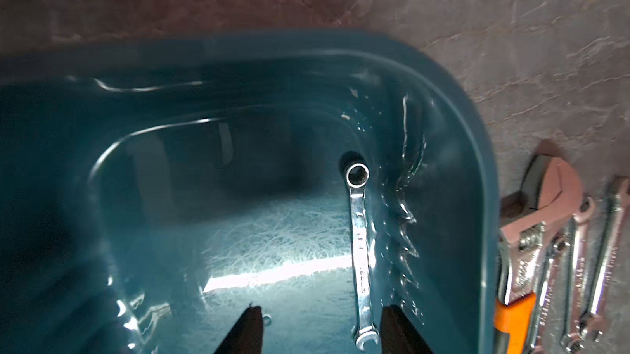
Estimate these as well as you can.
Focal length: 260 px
Move the end effector until it points at the double open-end wrench at column 571, row 341 — how far in each direction, sideways and vertical? (Unit: millimeters) right: 193 mm; down: 113 mm
you're the gripper. is the slim silver wrench at column 625, row 190 less than 500 mm from your fingertips? Return a boolean. true
How far is the double open-end wrench at column 571, row 341 in front of your fingers, counting only the gripper's forward direction? (Unit: millimeters) 62 mm
